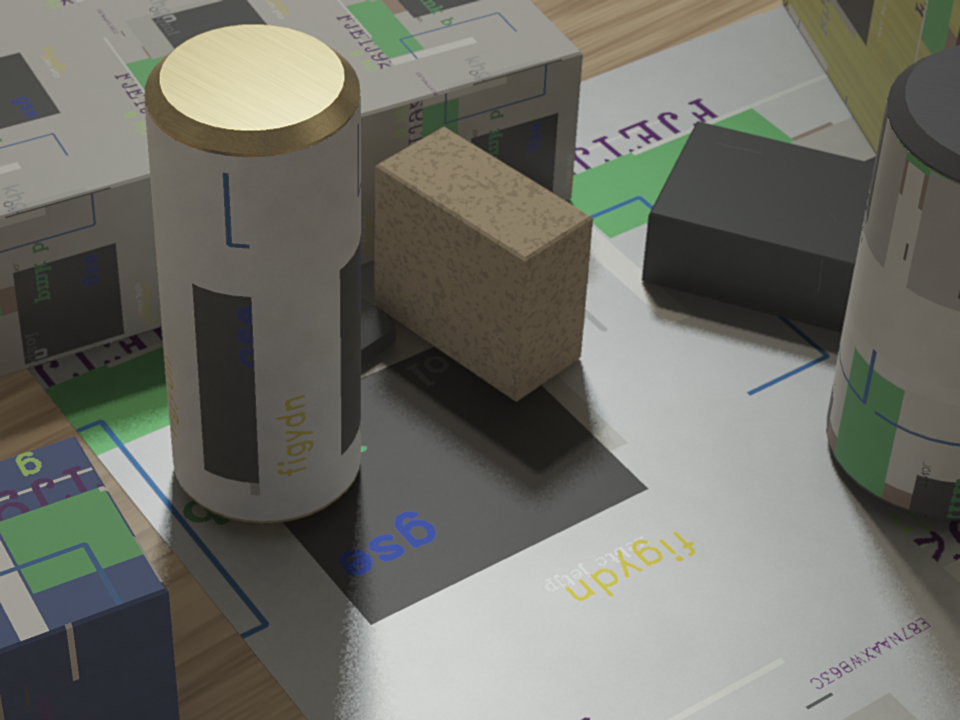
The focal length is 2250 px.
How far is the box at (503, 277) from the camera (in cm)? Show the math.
True size ~ 7.3 cm
Endpoints: (375, 197), (583, 327)
Size in pixels = sqrt((583 - 375)**2 + (327 - 197)**2) = 245 px
Depth = focal length * true size / size in pixels = 2250 * 7.3 / 245 = 67.0 cm
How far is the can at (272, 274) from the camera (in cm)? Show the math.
True size ~ 5.2 cm
Endpoints: (158, 274), (360, 274)
Size in pixels = 360 - 158 = 202 px
Depth = focal length * true size / size in pixels = 2250 * 5.2 / 202 = 57.9 cm
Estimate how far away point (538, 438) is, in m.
0.652
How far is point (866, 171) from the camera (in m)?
0.708
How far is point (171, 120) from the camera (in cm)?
53.9
